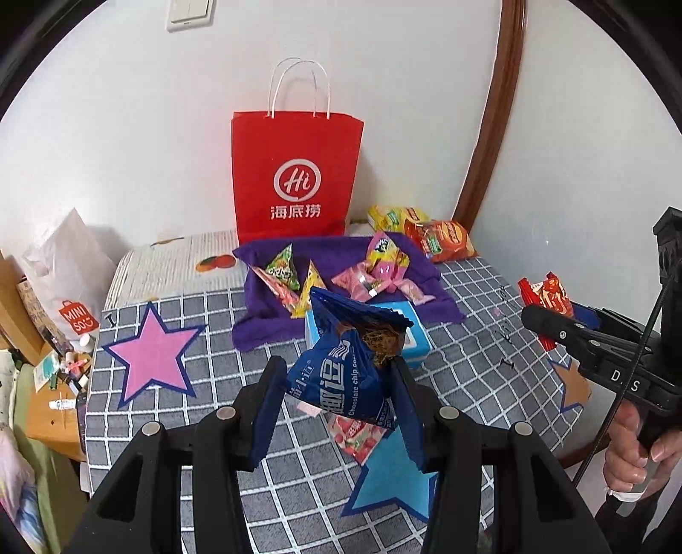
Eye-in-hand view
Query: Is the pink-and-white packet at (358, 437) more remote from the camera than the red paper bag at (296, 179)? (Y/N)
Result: N
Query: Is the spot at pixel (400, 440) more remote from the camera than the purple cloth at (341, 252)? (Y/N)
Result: N
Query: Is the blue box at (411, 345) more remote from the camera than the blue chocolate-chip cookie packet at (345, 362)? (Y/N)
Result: Y
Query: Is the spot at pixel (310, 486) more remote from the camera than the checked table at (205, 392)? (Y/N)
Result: N
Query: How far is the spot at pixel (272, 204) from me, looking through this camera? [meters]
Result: 0.448 meters
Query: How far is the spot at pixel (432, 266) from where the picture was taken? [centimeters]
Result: 49.3 centimeters
